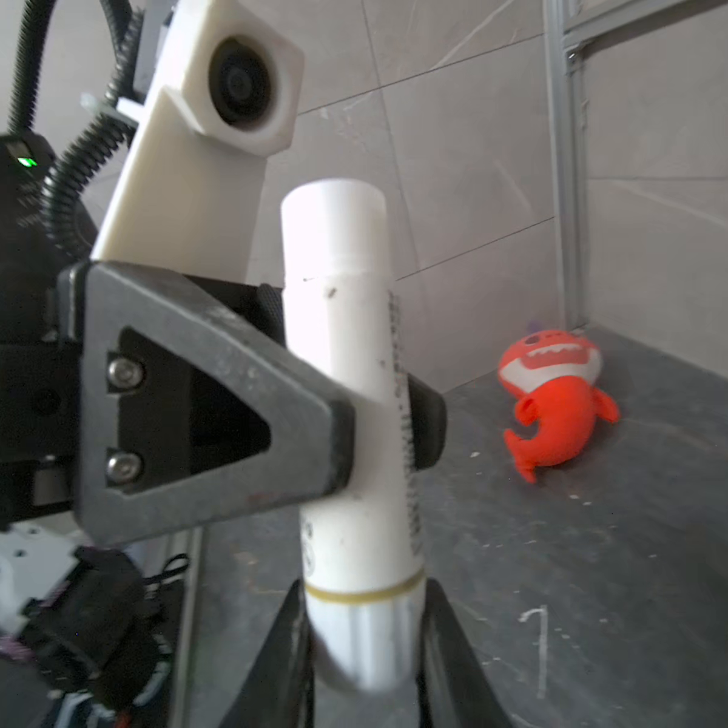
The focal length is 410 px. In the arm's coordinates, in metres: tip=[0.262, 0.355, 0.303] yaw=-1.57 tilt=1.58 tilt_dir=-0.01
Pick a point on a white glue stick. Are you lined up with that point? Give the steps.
White glue stick: at (342, 316)
Going straight down, the gripper lands at: (364, 597)
Gap right in the picture ~ 0.010 m (measured in the arm's xy plane; from this camera angle, the point appears left of the landing spot)
Gap up in the picture ~ 0.009 m
Picture right, in the arm's axes = (cos(yaw), sin(yaw)) = (cos(-1.57), sin(-1.57)) = (0.001, -1.000)
Picture up, in the arm's axes = (-sin(yaw), cos(yaw)) = (1.000, 0.001)
Move = gap right * picture right + gap up * picture up = 0.010 * (0.001, -1.000) + 0.009 * (1.000, 0.001) = (0.009, -0.010) m
Goal = tip + move = (0.262, 0.355) + (0.009, -0.010) = (0.271, 0.345) m
Distance to move = sqrt(0.009**2 + (-0.010)**2) = 0.013 m
Lined up (within 0.02 m)? 0.013 < 0.02, so yes
